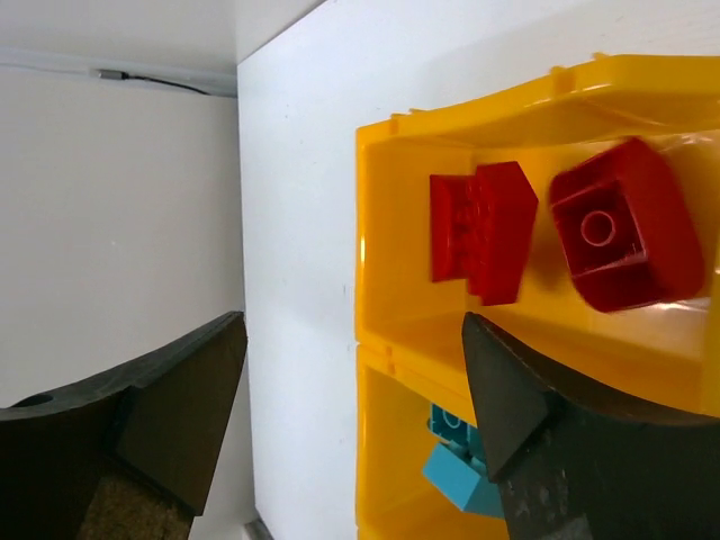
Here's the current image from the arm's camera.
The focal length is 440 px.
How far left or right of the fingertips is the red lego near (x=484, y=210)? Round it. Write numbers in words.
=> Right by six centimetres.
